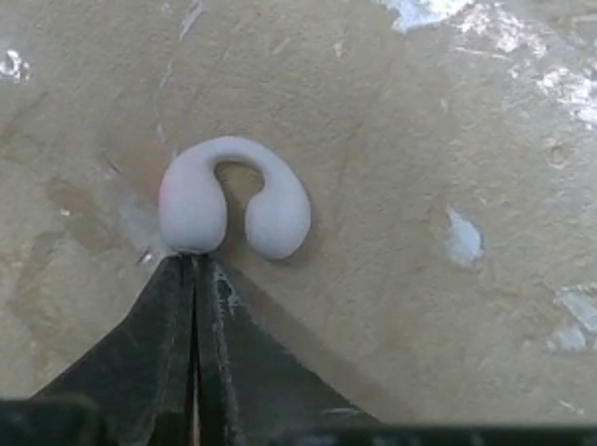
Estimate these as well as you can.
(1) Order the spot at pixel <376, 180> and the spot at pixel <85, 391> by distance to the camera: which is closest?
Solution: the spot at pixel <85, 391>
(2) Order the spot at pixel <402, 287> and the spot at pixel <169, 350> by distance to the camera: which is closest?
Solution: the spot at pixel <169, 350>
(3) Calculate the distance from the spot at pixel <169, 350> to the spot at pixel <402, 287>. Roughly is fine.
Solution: 0.06 m
